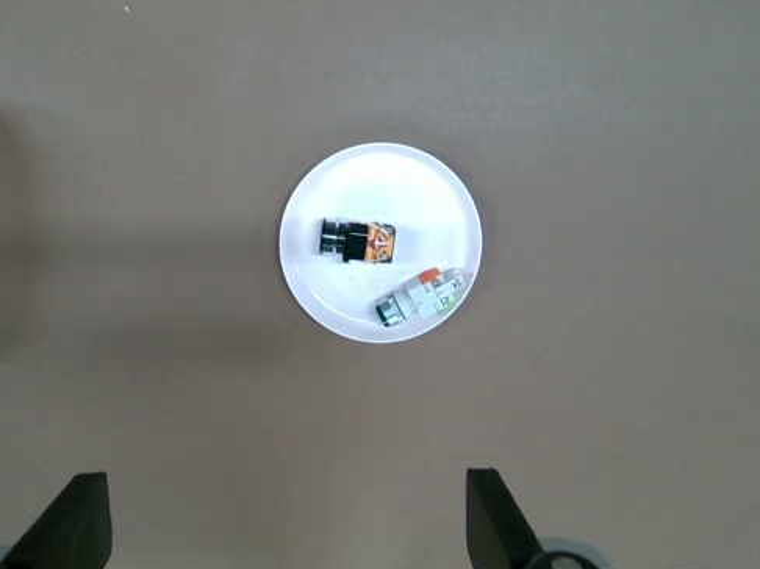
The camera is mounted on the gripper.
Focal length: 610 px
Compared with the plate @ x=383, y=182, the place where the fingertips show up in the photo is lower.
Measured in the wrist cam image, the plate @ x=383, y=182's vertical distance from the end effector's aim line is 8.7 centimetres up.
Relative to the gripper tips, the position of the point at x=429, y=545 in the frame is lower.
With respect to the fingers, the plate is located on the right.
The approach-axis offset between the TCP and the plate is 40.4 centimetres.
